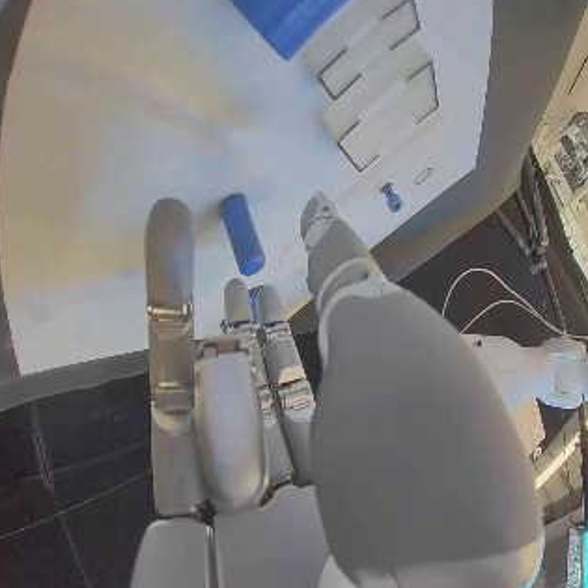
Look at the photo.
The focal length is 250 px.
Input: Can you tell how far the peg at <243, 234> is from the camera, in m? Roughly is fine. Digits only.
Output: 0.14
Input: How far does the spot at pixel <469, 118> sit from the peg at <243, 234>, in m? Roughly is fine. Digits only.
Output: 0.22
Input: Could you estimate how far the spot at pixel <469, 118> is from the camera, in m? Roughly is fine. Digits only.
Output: 0.18
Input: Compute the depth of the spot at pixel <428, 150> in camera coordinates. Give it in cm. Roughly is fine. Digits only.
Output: 20
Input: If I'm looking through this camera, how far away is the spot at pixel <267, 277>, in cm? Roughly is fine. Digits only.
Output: 28
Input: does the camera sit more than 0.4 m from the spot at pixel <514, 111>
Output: no
